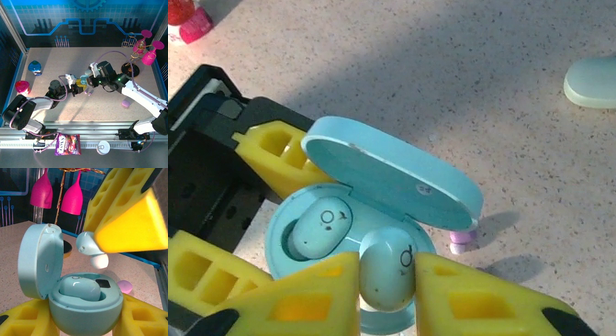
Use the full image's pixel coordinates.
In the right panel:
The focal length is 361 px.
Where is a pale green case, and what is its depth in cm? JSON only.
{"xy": [603, 82], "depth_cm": 29.7}
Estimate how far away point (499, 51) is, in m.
0.362
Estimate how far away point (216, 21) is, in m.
0.498
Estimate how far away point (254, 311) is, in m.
0.063
